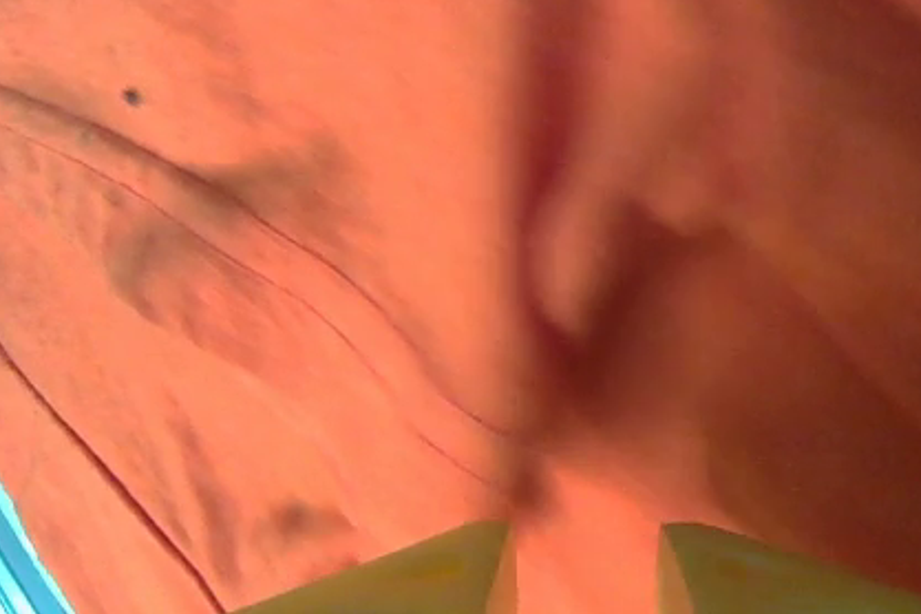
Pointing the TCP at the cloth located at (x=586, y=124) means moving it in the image up.
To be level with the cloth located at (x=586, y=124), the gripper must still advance 0.9 inches.
